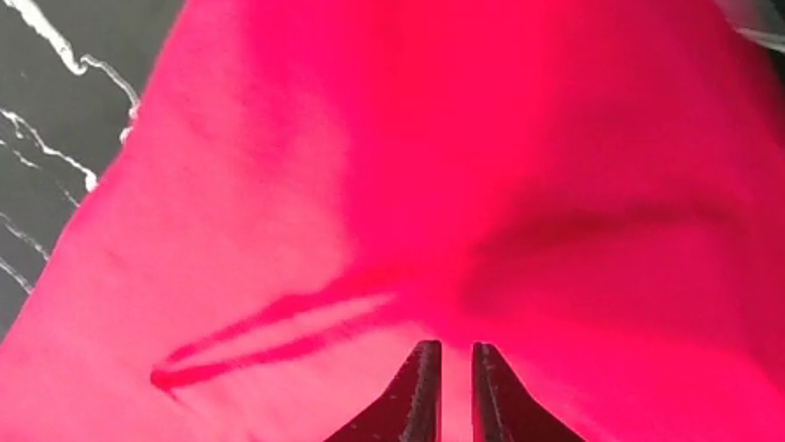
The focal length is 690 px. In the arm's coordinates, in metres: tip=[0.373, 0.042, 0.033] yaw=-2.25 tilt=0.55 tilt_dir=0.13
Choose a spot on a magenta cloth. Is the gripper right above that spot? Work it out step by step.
Magenta cloth: pixel (473, 106)
Where the gripper would land: (480, 326)
Error right in the picture ≈ -0.002 m
Error up in the picture ≈ 0.051 m
Picture right, in the arm's axes = (cos(yaw), sin(yaw)) = (cos(-2.25), sin(-2.25)) = (-0.628, -0.778)
Picture up, in the arm's axes = (-sin(yaw), cos(yaw)) = (0.778, -0.628)
Move = error right · picture right + error up · picture up = -0.002 · (-0.628, -0.778) + 0.051 · (0.778, -0.628) = (0.041, -0.030) m
New position = tip + move = (0.373, 0.042) + (0.041, -0.030) = (0.414, 0.012) m
Distance to move = √(0.041² + (-0.030)²) = 0.051 m
Lined up (within 0.02 m)? 0.051 ≥ 0.02, so no
